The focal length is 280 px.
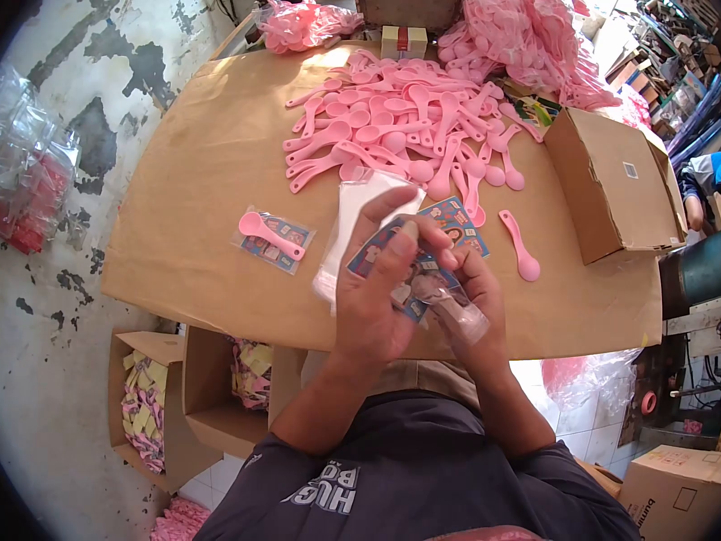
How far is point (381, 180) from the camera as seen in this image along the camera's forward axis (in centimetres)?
36.1

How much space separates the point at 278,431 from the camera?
0.31 m

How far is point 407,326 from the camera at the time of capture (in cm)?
24.6

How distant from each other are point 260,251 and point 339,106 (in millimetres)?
276

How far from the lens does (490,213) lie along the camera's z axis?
1.221 feet

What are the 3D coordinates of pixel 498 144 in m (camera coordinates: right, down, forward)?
(0.228, -0.209, 0.385)

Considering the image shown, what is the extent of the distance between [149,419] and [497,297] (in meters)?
1.34

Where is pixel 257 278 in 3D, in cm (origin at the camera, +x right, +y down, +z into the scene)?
(-14.5, 1.2, 37.1)

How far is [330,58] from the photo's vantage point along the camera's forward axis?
1.595 ft

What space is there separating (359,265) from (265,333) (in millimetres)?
204

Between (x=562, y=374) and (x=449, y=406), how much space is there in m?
0.35

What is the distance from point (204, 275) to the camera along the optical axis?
0.38m

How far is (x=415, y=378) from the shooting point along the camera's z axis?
46.8cm

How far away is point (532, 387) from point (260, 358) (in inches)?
47.96

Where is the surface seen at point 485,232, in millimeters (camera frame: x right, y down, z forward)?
(179, -54, 368)

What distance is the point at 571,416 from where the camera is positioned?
1.02 meters

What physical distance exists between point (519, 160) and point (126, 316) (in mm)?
1492

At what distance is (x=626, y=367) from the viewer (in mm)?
968
